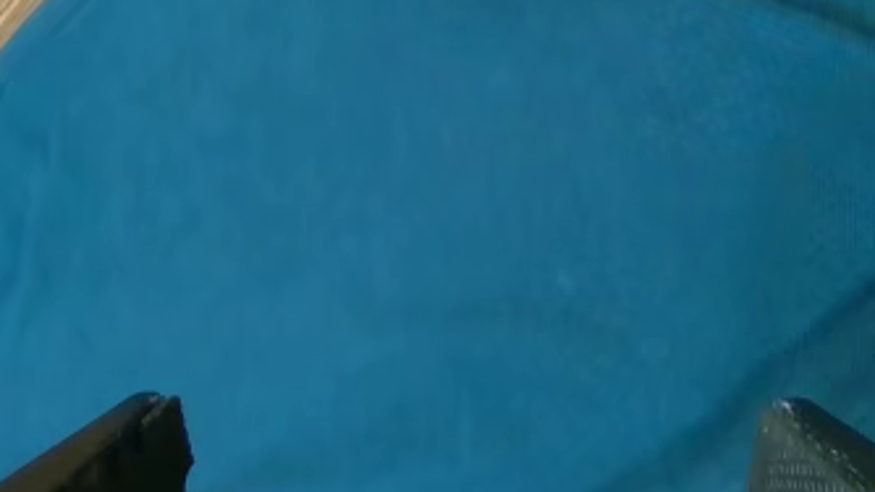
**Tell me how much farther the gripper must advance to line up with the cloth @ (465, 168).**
~16.2 centimetres.

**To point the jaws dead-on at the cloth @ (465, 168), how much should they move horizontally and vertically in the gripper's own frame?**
Left: 0.2 centimetres, then down: 4.9 centimetres.

